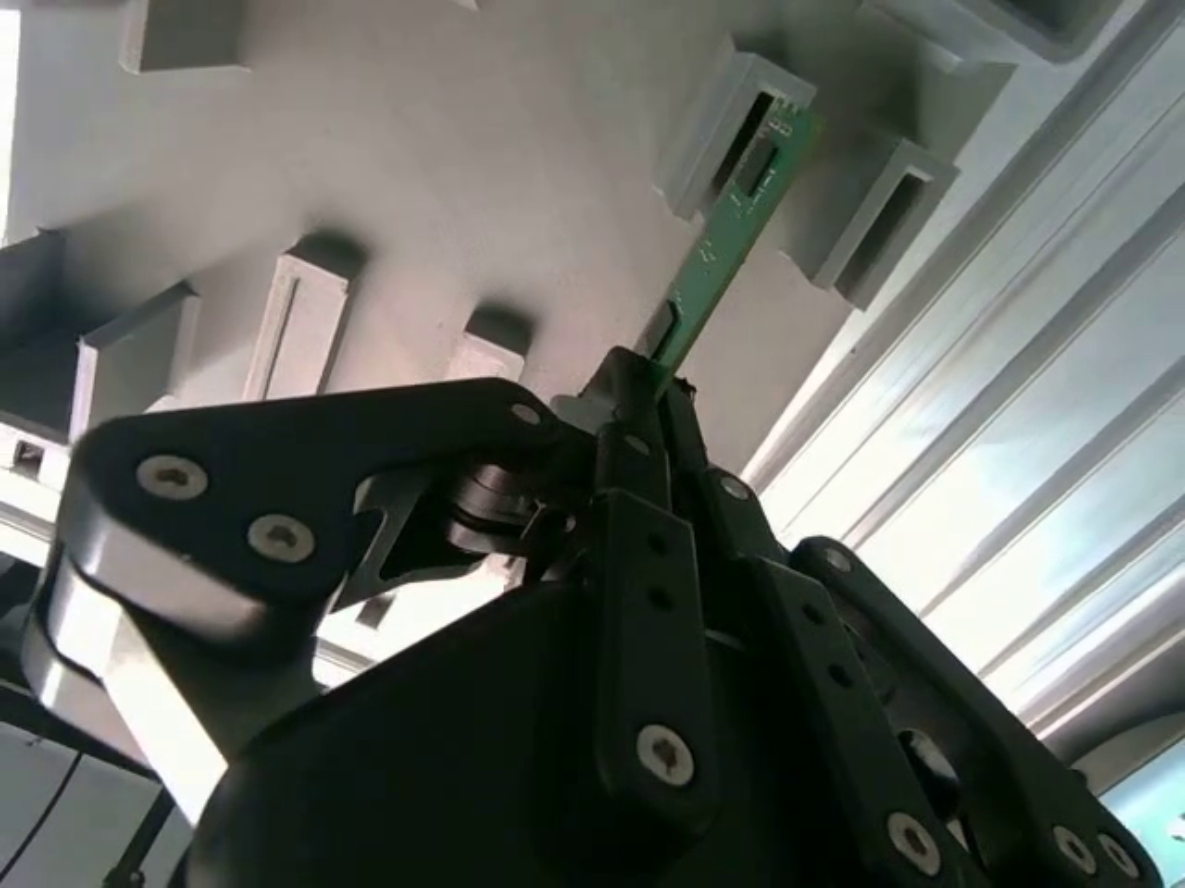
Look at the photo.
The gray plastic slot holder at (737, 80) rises 0.8 in from the table.
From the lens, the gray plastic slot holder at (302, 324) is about 7.4 in away.
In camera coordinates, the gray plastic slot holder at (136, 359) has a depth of 7.1 in.
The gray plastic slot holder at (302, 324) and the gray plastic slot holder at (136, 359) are 1.6 in apart.
